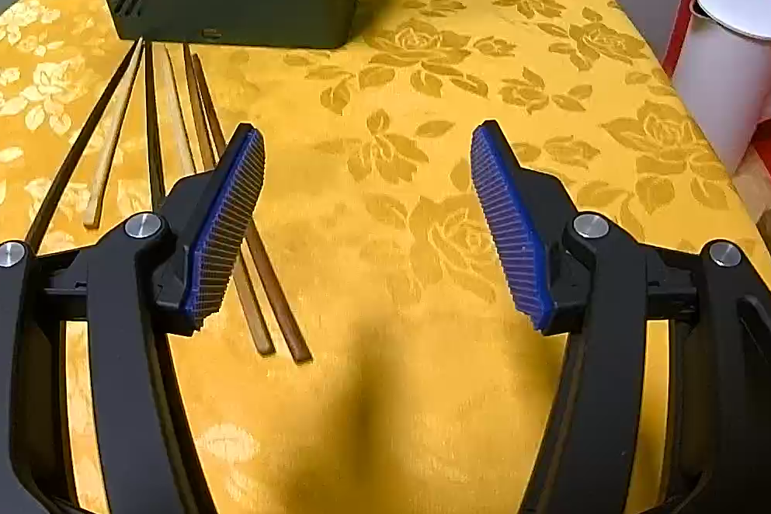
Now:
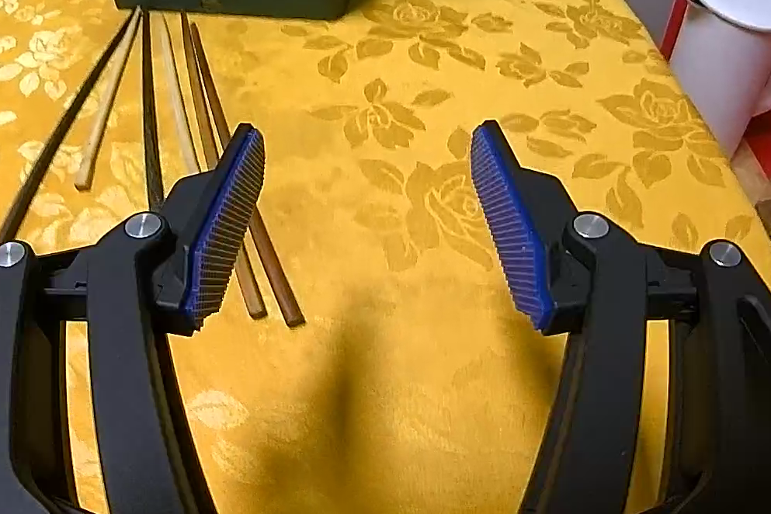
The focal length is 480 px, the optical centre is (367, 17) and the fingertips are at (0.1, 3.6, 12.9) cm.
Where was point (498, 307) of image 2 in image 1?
[501, 339]
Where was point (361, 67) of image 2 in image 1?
[363, 98]
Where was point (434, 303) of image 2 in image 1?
[437, 338]
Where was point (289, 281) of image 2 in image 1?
[295, 318]
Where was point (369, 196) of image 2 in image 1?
[372, 231]
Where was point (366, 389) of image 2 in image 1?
[371, 420]
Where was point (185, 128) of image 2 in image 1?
[190, 163]
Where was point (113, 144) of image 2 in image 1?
[120, 181]
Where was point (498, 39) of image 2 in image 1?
[500, 64]
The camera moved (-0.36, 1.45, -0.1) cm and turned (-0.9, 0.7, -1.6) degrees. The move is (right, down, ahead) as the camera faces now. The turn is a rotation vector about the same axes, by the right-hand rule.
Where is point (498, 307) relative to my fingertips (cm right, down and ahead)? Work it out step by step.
Same point in image 1: (501, 339)
Lens distortion: too large to triangulate
Depth ≈ 16.0 cm
Right of the camera ≈ 5.2 cm
Down from the camera ≈ 11.6 cm
Offset = (right, down, depth) - fingertips = (5.2, 11.6, 16.0) - (0.1, 3.6, 12.9) = (5.1, 8.0, 3.1) cm
Would closing now pinch that exact spot? no
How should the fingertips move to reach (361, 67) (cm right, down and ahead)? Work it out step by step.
Same point in image 1: (363, 98)
Lens distortion: small
Corrected for the turn = (363, 98) rotated by (0.9, -0.7, 1.6) degrees = (355, 90)
Disparity in y = 90 - 67 = 23 px
Pixels from centre = 90 - 17 = 73 px
Depth = (focal length · move down - pixels from centre · move ahead) / disparity = (480 · 1.45 - 73 · (-0.1)) / 23 = (696 - (-7.3)) / 23 = 703.3 / 23 = 30.6 cm
Right of the camera = (x - centre x) · depth / focal length = (361 - 367) · 30.6 / 480 = -0.4 cm
Down from the camera = (y - centre y) · depth / focal length = (67 - 17) · 30.6 / 480 = 3.2 cm
Offset = (right, down, depth) - fingertips = (-0.4, 3.2, 30.6) - (0.1, 3.6, 12.9) = (-0.5, -0.4, 17.7) cm
Would closing now pinch that exact spot? no
